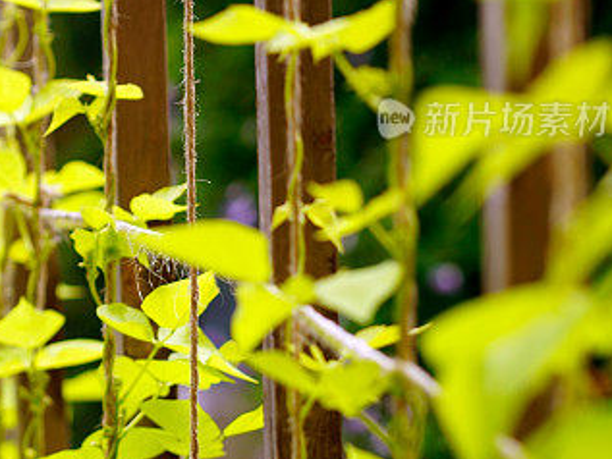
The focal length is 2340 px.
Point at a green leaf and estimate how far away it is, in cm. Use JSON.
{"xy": [499, 359], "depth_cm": 104.1}
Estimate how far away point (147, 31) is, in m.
1.743
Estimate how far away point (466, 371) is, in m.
1.057
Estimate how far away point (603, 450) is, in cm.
105.1
